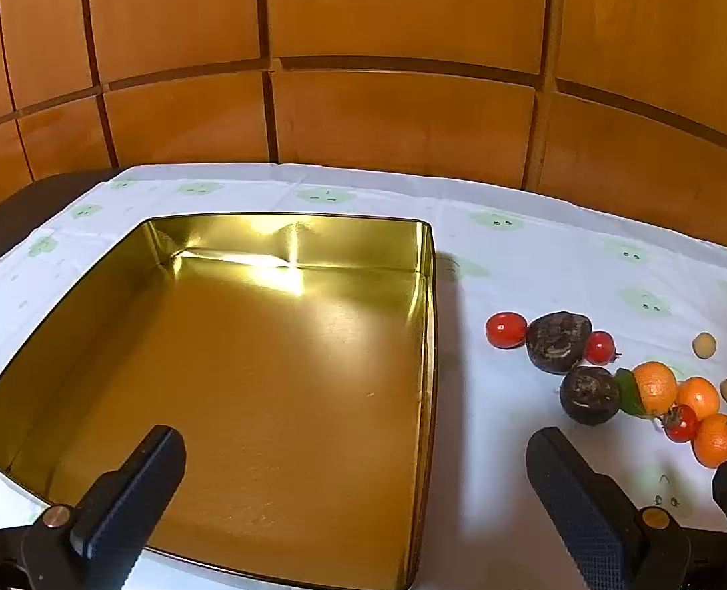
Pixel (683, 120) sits 39cm from the camera.
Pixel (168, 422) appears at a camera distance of 24cm.
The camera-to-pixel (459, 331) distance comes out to 31cm.
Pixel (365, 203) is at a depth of 47cm.
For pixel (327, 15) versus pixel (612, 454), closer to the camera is pixel (612, 454).
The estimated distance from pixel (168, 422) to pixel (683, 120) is 66cm.
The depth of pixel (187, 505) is 19cm.
